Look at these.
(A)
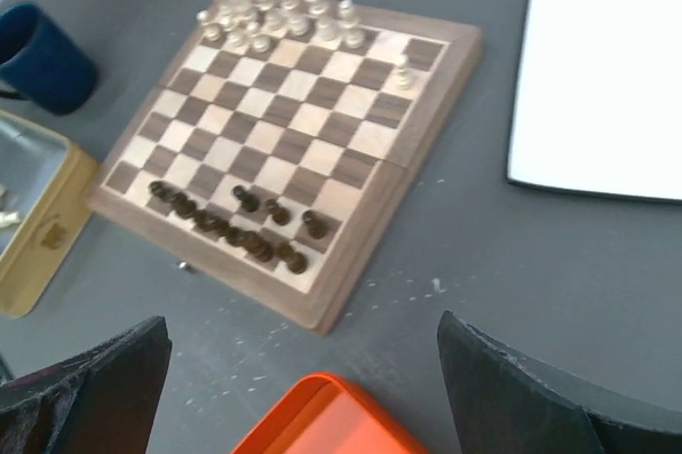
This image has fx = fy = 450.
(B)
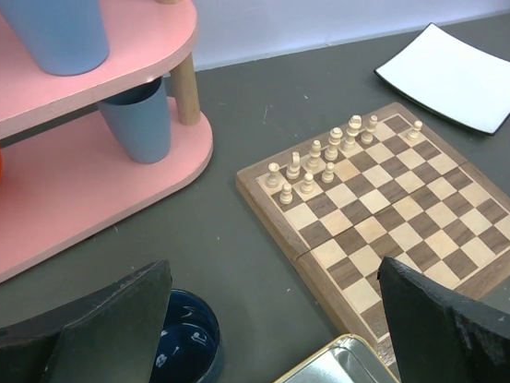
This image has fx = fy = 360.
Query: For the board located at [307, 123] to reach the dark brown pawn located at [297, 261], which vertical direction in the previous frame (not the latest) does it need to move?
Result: down
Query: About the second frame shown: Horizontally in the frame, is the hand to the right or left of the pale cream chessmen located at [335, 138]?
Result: left
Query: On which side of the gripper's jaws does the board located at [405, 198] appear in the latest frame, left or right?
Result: right
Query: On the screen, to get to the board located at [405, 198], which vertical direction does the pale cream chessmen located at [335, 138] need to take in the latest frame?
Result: down
